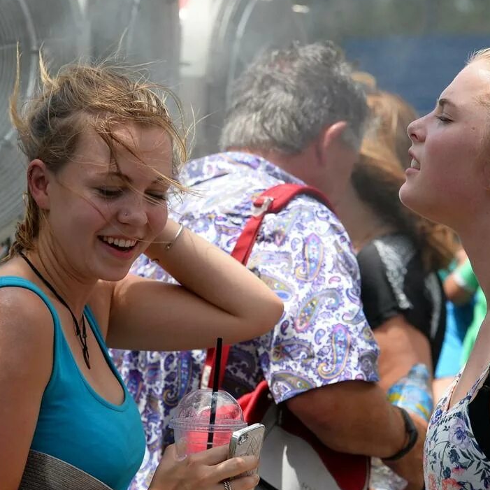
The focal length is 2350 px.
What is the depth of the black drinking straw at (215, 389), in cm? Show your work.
Edge pixels: (217, 338), (208, 448)
Actual size ≈ 16.6 cm
Size in the image = sqrt((217 - 208)^2 + (448 - 338)^2) = 110 px
Distance from the camera = focal length * actual size / size in the image = 2350 * 16.6 / 110 = 354.6 cm
